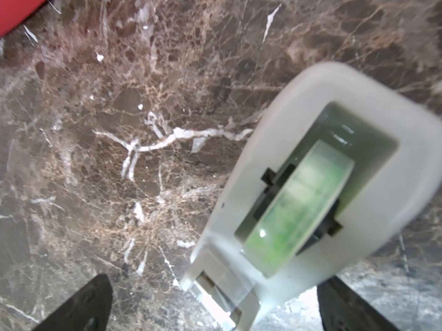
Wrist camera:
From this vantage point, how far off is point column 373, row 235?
About 66 mm from the camera.
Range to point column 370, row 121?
Point column 370, row 121 sits about 64 mm away.
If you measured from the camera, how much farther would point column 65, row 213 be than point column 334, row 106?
It's 140 mm deeper.
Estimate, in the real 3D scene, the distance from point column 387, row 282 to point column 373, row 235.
Roughly 65 mm.
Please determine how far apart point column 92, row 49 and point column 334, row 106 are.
Around 190 mm.
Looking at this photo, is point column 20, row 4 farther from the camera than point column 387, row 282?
Yes.
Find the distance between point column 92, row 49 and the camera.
Maybe 171 mm.
